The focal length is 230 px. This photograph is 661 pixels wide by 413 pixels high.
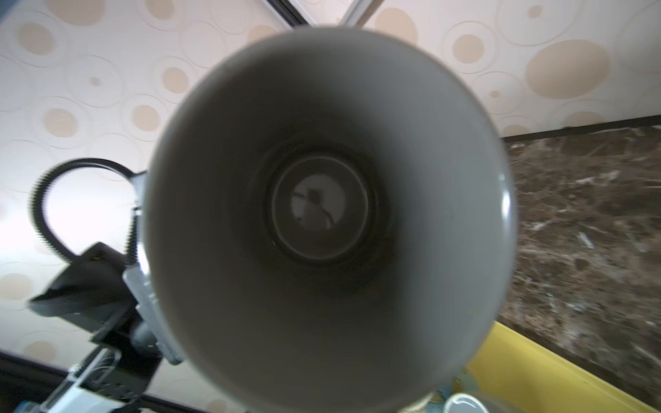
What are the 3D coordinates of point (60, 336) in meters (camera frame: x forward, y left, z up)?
(0.545, 0.639, -0.294)

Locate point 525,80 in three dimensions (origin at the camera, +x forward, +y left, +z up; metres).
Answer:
(0.436, -0.371, 0.219)

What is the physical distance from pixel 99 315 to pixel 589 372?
503mm

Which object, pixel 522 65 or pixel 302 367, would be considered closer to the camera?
pixel 302 367

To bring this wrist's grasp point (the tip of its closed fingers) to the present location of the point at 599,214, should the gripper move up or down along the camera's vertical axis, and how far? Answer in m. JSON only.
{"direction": "up", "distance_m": 0.037}

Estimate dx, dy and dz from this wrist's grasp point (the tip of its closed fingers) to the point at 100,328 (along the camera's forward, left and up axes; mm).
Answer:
(113, 205, -54)

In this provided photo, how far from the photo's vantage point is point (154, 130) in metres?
0.574

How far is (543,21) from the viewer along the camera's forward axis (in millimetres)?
354

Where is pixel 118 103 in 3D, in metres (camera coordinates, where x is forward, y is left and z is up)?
(0.543, 0.497, 0.223)

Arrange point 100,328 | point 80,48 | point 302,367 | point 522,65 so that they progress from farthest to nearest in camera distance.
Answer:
1. point 80,48
2. point 522,65
3. point 100,328
4. point 302,367

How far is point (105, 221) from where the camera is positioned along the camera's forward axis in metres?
0.555

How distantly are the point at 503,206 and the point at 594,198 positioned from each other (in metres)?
0.456

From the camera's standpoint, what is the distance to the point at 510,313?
0.343m

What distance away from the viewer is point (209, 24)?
1.950ft

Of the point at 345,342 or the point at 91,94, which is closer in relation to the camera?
the point at 345,342

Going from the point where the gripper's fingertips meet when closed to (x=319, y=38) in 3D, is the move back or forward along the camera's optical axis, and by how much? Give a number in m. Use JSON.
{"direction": "back", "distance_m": 0.046}

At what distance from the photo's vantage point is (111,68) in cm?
53.3

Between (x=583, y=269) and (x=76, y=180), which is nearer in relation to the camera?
(x=583, y=269)

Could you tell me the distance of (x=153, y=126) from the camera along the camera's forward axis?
57.2 cm

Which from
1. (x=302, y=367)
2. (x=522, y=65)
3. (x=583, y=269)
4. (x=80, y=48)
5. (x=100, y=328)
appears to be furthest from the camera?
(x=80, y=48)

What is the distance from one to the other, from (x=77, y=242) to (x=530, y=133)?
41.81 inches

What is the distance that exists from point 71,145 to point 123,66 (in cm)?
20.4

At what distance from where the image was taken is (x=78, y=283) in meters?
0.193

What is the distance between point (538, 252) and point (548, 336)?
11.5cm

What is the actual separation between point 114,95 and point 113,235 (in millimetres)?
312

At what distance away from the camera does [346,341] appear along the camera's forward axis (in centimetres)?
7.1

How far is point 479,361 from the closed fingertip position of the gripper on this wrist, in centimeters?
36.7
